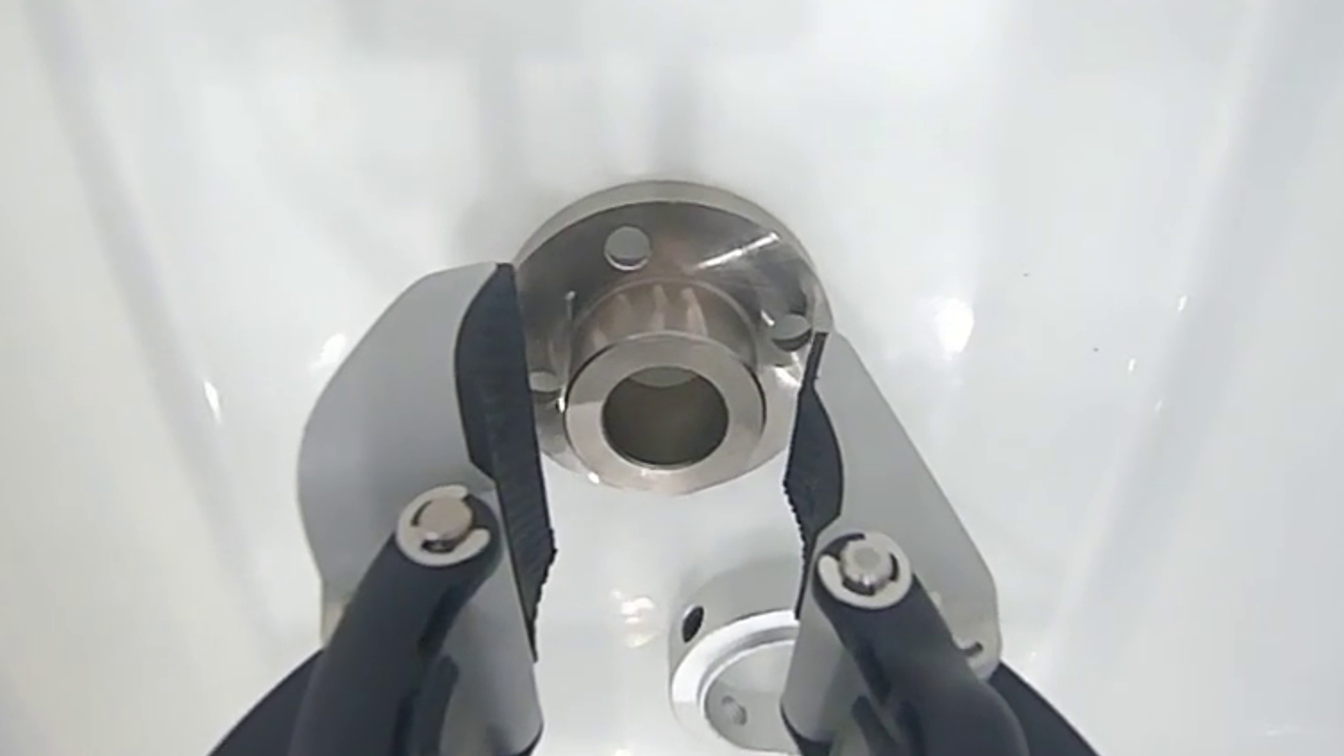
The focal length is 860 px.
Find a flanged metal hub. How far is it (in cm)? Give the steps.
Position in the image: (672, 306)
Endpoints: (657, 180), (697, 488)
Span in the image = √((697 - 657)² + (488 - 180)²) = 311 px
Real span ≈ 5.0 cm
Depth = focal length · real span / span in the image = 860 · 5.0 / 311 = 13.8 cm
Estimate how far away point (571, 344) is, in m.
0.130
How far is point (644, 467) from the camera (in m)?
0.137
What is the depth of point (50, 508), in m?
0.163
